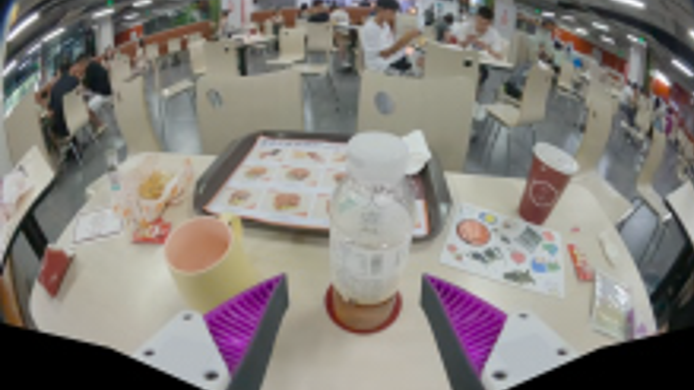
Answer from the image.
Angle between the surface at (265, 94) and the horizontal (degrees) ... 77 deg
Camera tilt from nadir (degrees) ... 52 deg
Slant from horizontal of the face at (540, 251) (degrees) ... 1 deg
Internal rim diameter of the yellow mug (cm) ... 8 cm
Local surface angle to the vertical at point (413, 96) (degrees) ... 16 deg
